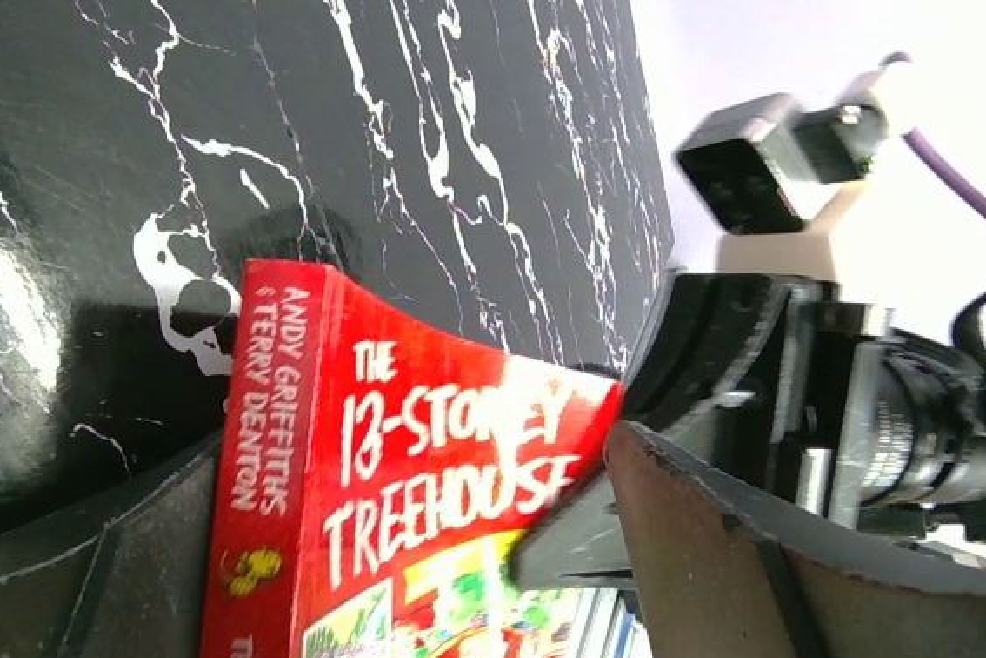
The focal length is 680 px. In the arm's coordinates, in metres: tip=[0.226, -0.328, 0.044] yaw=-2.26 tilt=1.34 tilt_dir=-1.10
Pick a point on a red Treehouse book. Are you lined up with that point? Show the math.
Red Treehouse book: pixel (395, 448)
Where the gripper would land if it went straight down: (425, 443)
Gap right in the picture ≈ -0.009 m
Gap up in the picture ≈ -0.003 m
Picture right, in the arm's axes = (cos(yaw), sin(yaw)) = (cos(-2.26), sin(-2.26)) = (-0.636, -0.772)
Picture up, in the arm's axes = (-sin(yaw), cos(yaw)) = (0.772, -0.636)
Move = gap right × picture right + gap up × picture up = -0.009 × (-0.636, -0.772) + (-0.003) × (0.772, -0.636) = (0.003, 0.009) m
Goal = tip + move = (0.226, -0.328) + (0.003, 0.009) = (0.229, -0.319) m
Distance to move = √(0.003² + 0.009²) = 0.009 m
Lined up (within 0.02 m)? 0.009 < 0.02, so yes
